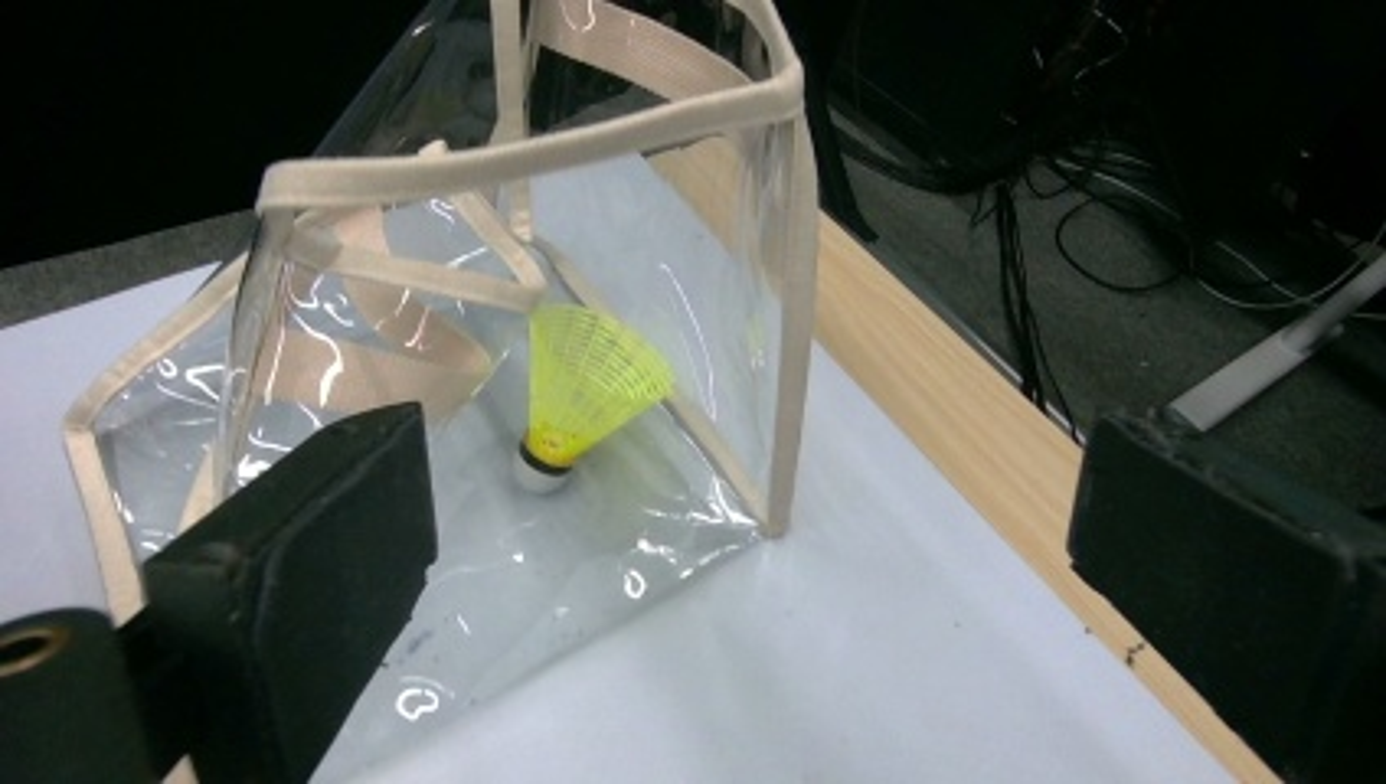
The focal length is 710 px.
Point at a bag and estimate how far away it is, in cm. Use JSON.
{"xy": [573, 240], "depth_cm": 42.6}
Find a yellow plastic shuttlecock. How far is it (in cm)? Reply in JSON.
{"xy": [599, 370], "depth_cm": 29.3}
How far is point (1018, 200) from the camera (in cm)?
154.1
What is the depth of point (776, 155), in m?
0.194
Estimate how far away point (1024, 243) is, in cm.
145.9
